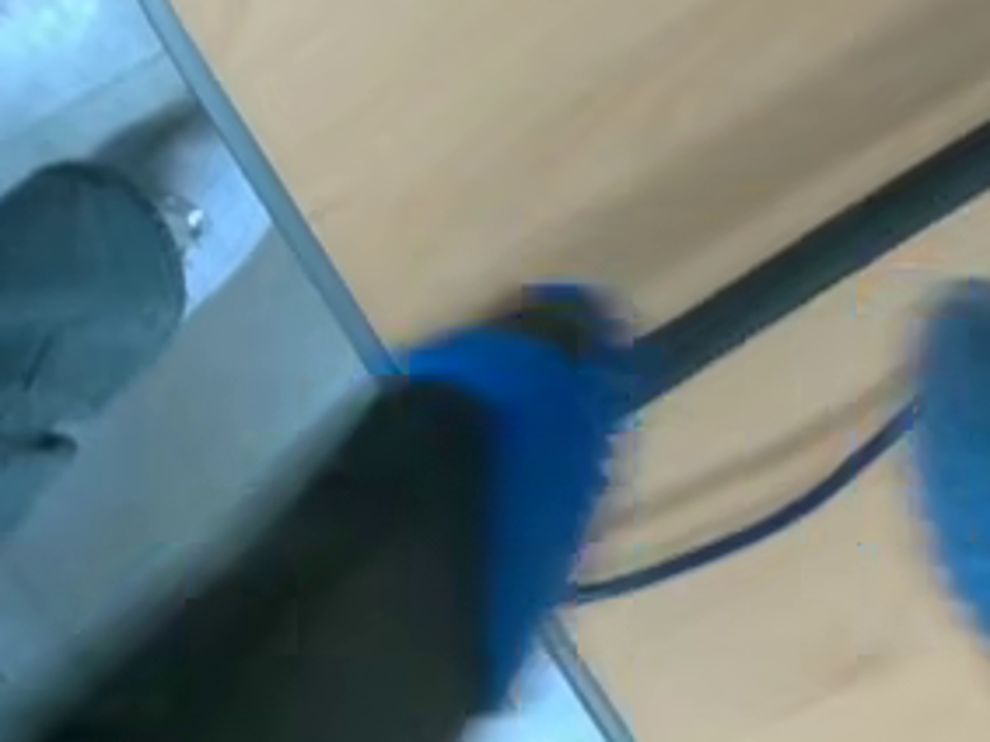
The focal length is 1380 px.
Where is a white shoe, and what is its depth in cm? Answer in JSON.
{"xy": [169, 155], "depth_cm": 104.3}
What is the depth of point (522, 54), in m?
0.327
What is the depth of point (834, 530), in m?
0.377
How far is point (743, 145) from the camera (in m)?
0.337
